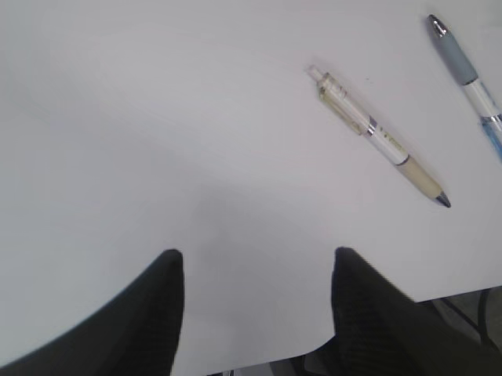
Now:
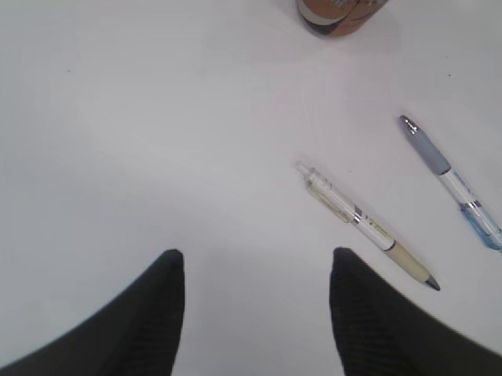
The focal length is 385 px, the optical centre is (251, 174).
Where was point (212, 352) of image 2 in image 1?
[215, 260]
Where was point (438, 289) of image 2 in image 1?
[449, 206]
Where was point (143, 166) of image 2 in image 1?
[139, 65]
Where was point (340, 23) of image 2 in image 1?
out of view
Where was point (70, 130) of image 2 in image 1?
[55, 20]
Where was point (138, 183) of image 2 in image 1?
[135, 84]
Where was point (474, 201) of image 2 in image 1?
[498, 115]
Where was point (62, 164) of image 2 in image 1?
[49, 60]
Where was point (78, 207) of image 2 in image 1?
[70, 109]
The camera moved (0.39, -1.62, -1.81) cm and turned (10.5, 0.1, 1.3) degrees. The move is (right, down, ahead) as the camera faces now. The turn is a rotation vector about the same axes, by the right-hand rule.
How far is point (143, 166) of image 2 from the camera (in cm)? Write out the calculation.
Same point in image 1: (139, 65)
Lens distortion: small
With the camera's turn undone = (139, 65) rotated by (-10.5, -0.1, -1.3) degrees = (140, 141)
Shift in y = 141 − 166 = -25 px
Pixels from centre = 141 − 174 = -33 px
Depth = (focal length × move down − pixels from centre × move ahead) ÷ shift = (385 × (-1.62) − (-33) × (-1.81)) ÷ (-25) = (-623.7 − 59.73) ÷ (-25) = -683.43 ÷ (-25) = 27.3 cm
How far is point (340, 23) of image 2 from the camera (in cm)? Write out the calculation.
Same point in image 1: out of view, so can't triangulate
Depth by eye ≈ 27.3 cm
